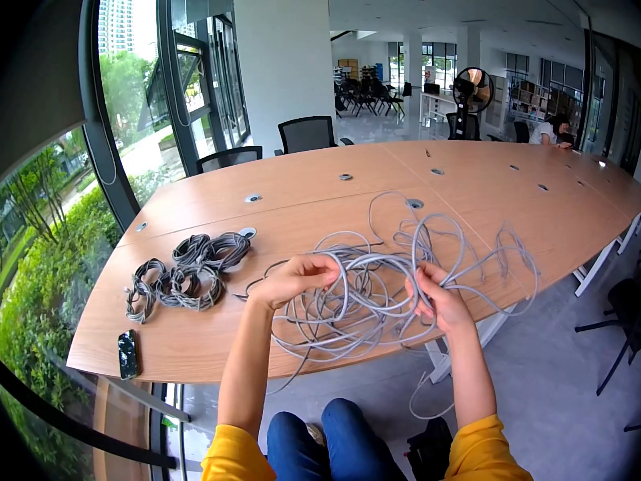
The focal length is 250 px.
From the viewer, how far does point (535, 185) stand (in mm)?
967

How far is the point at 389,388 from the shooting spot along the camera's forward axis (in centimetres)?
94.9

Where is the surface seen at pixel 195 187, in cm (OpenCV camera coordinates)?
(-67.5, -28.1, 119.2)

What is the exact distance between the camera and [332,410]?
0.544 m

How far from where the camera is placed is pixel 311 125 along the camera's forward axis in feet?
6.266

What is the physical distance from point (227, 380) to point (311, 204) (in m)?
0.690

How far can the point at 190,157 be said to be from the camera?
6.597 ft

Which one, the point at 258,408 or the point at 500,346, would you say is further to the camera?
the point at 500,346

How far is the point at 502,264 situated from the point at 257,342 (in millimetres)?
627

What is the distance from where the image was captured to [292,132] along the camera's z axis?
6.207 feet

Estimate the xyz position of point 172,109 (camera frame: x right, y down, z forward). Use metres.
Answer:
(-1.389, -1.184, 1.740)

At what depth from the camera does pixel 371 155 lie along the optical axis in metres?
1.225

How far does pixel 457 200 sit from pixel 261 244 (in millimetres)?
737

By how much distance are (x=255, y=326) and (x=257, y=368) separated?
6.2cm

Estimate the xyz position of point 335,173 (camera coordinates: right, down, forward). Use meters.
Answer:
(0.064, -0.300, 1.088)

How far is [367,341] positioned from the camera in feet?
1.294

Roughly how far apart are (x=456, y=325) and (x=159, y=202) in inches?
54.27

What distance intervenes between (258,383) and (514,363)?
1.283 m

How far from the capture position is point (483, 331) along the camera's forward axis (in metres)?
0.646
